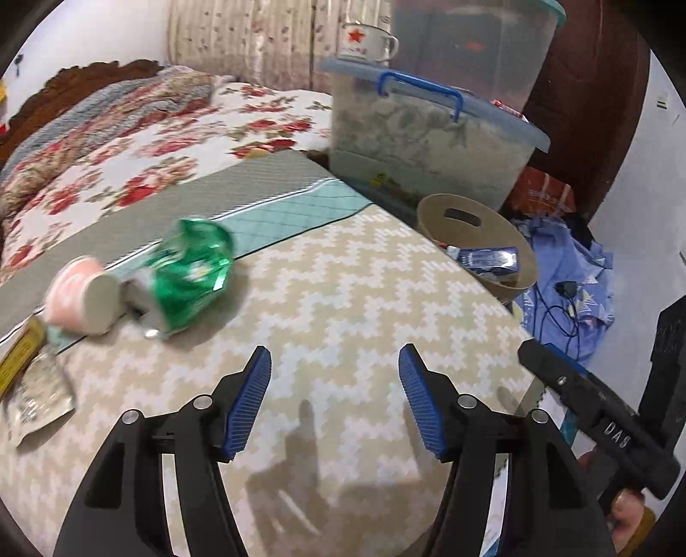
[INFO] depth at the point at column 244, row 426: 3.0 inches.
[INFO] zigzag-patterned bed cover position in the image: column 343, row 300
